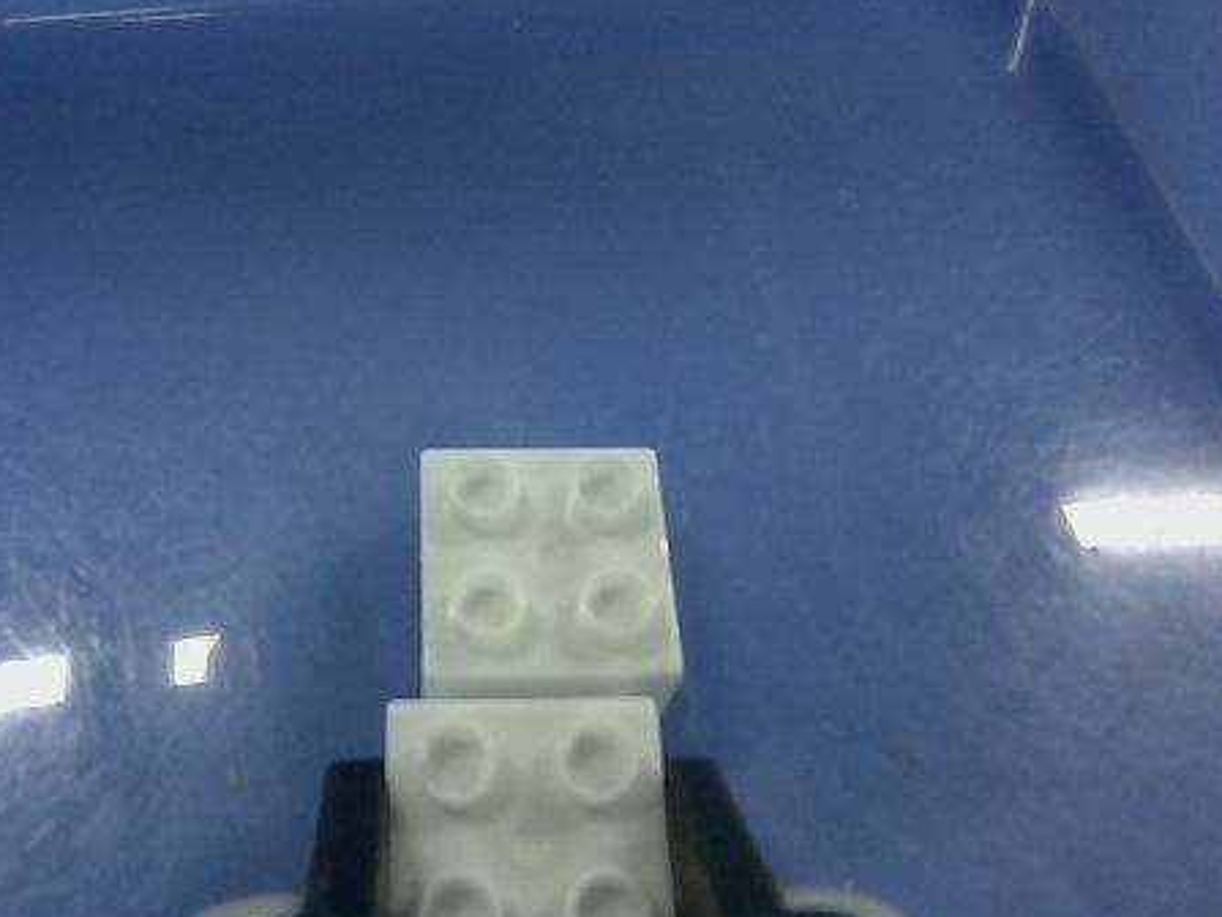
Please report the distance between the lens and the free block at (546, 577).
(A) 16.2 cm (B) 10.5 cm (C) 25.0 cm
A
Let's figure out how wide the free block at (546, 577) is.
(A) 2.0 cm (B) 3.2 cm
B
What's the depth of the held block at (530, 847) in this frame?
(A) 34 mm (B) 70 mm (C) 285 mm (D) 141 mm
D
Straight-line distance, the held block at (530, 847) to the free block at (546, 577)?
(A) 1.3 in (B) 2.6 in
A
